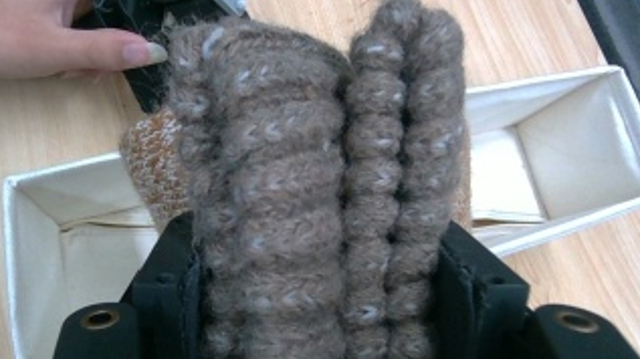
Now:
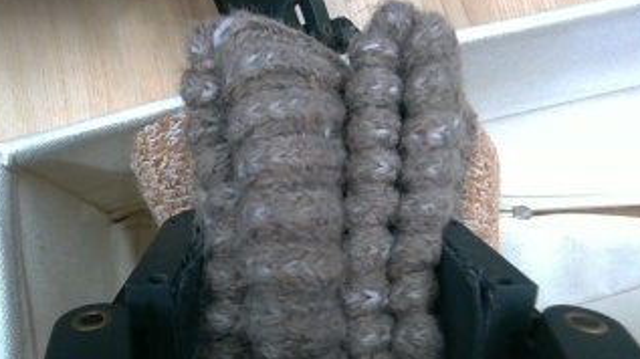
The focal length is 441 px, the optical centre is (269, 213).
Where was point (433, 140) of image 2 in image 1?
moved
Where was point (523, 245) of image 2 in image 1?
hidden
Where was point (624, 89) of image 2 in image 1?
hidden
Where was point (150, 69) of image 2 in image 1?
[90, 132]
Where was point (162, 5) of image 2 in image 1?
[99, 90]
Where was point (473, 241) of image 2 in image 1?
on the gripper
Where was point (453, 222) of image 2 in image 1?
on the gripper
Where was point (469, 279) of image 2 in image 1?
on the gripper
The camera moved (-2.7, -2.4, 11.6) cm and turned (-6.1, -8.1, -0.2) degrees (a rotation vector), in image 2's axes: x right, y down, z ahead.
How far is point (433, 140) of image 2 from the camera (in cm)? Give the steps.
Match in image 1: it moved, so can't triangulate
Estimated depth: about 8.1 cm
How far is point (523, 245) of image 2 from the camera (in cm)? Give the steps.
Match in image 1: hidden, so can't triangulate
Estimated depth: about 20.6 cm
